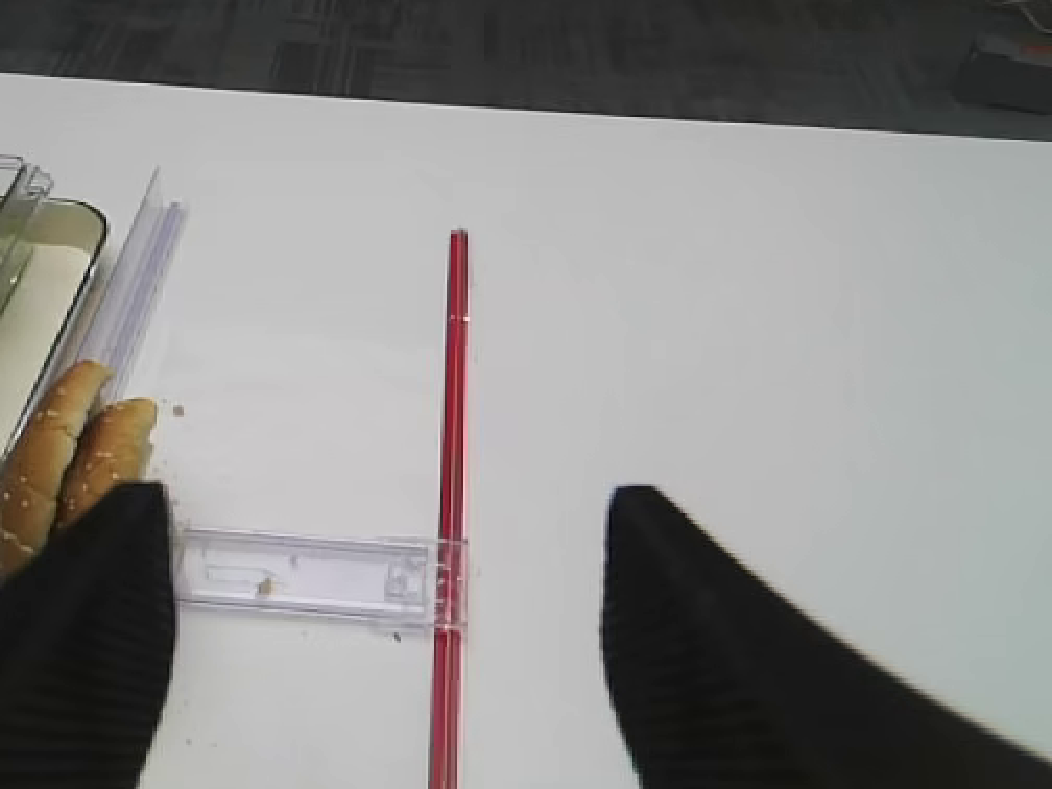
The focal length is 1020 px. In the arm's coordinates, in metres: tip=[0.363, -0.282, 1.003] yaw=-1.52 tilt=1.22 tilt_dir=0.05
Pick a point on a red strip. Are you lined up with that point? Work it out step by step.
Red strip: pixel (447, 683)
Going straight down, the gripper lands: below the picture
Offset right in the picture ≈ 0.020 m
Offset up in the picture ≈ 0.117 m
Picture right, in the arm's axes = (cos(yaw), sin(yaw)) = (cos(-1.52), sin(-1.52)) = (0.051, -0.999)
Picture up, in the arm's axes = (-sin(yaw), cos(yaw)) = (0.999, 0.051)
Move = offset right × picture right + offset up × picture up = 0.020 × (0.051, -0.999) + 0.117 × (0.999, 0.051) = (0.118, -0.014) m
Goal = tip + move = (0.363, -0.282) + (0.118, -0.014) = (0.481, -0.296) m
Length of the move = √(0.118² + (-0.014)²) = 0.119 m
Lined up (within 0.02 m)? 0.119 ≥ 0.02, so no
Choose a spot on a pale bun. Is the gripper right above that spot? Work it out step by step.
Pale bun: pixel (42, 453)
Going straight down, the gripper lands: below the picture
Offset right in the picture ≈ -0.116 m
Offset up in the picture ≈ 0.151 m
Picture right, in the arm's axes = (cos(yaw), sin(yaw)) = (cos(-1.52), sin(-1.52)) = (0.051, -0.999)
Picture up, in the arm's axes = (-sin(yaw), cos(yaw)) = (0.999, 0.051)
Move = offset right × picture right + offset up × picture up = -0.116 × (0.051, -0.999) + 0.151 × (0.999, 0.051) = (0.145, 0.124) m
Goal = tip + move = (0.363, -0.282) + (0.145, 0.124) = (0.508, -0.158) m
Length of the move = √(0.145² + 0.124²) = 0.191 m
Lined up (within 0.02 m)? 0.191 ≥ 0.02, so no
